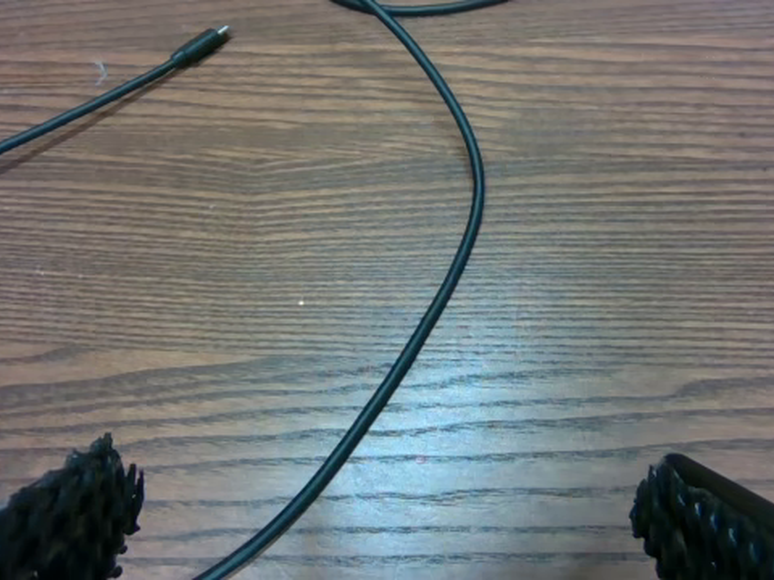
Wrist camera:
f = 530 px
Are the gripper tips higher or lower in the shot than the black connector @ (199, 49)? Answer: The gripper tips are lower in the shot.
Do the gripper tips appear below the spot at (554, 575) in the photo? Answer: No.
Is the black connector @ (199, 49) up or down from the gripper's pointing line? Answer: Move the gripper up.
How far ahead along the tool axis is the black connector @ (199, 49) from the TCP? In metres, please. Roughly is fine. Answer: Close to 0.21 m.
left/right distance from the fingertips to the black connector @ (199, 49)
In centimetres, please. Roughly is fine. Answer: Probably 10 cm to the left.
